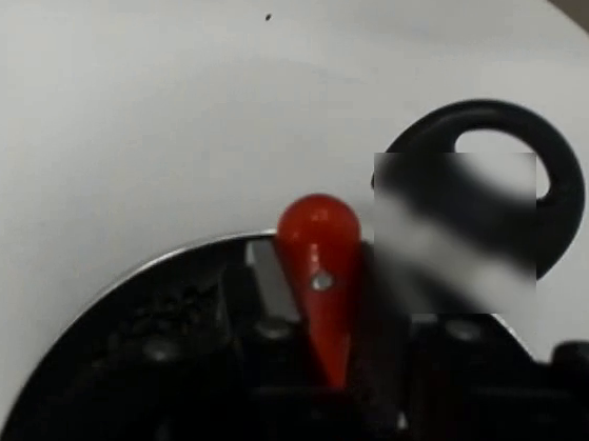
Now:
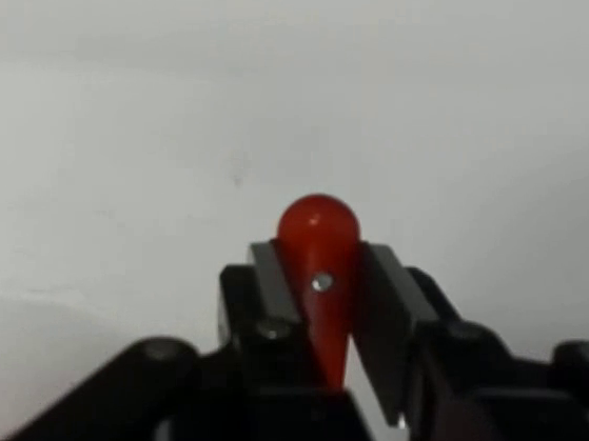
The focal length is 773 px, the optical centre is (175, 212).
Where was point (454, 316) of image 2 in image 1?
on the gripper
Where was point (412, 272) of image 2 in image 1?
on the gripper
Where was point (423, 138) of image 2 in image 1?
[49, 47]
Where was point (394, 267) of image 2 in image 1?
on the gripper
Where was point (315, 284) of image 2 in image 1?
on the gripper
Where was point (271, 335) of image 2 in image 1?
on the gripper
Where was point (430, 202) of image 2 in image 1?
[54, 102]
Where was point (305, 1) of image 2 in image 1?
out of view
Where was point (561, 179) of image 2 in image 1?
[159, 88]
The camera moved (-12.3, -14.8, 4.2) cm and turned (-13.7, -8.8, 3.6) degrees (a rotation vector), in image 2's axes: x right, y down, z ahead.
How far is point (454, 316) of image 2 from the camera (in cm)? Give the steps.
Same point in image 1: it moves with the camera, so can't triangulate
Depth ≈ 13.8 cm
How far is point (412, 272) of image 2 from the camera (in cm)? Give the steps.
Same point in image 1: it moves with the camera, so can't triangulate
Depth ≈ 15.3 cm
